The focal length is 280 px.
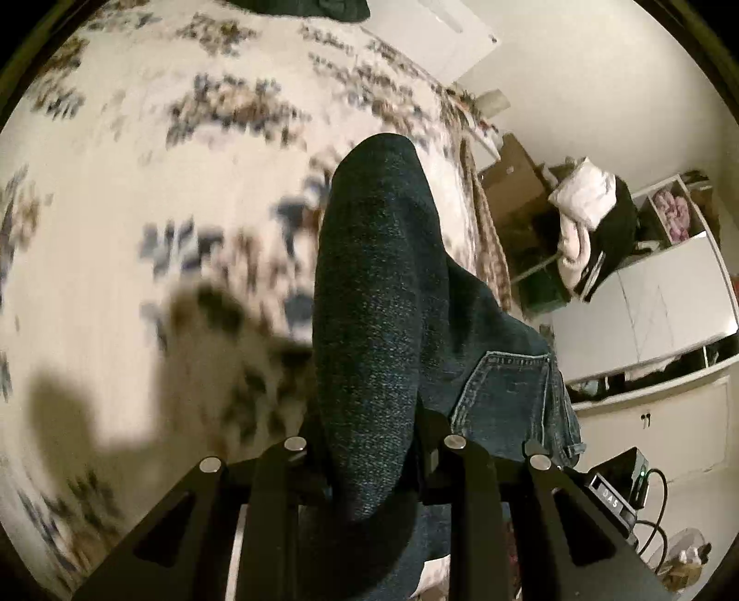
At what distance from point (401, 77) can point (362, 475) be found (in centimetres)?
107.0

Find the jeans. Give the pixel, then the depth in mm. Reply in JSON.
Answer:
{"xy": [379, 296], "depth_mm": 98}

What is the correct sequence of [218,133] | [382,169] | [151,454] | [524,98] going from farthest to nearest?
[524,98], [218,133], [151,454], [382,169]

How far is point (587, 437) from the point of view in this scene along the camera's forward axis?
175.5 centimetres

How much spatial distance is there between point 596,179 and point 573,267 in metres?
0.602

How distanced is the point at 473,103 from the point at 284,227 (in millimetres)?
1697

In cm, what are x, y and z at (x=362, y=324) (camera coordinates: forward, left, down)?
(9.4, 0.3, 0.4)

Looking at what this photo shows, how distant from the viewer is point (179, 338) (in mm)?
195

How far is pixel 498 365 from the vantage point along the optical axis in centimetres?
19.7

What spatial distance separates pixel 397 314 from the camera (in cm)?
10.0

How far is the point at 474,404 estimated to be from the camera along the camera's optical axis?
0.583 ft

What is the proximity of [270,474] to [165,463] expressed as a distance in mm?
182

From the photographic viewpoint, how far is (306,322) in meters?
0.277

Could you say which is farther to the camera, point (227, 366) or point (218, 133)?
point (218, 133)

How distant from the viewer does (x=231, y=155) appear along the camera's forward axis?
26.7cm

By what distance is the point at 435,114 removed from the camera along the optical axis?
0.759 m

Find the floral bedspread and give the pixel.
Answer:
[139, 185]

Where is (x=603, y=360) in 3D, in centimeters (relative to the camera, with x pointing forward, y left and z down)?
(172.9, -192.1, 40.3)

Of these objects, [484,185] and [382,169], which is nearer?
[382,169]

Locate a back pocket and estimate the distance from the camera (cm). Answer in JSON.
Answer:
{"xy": [504, 389], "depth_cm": 20.0}
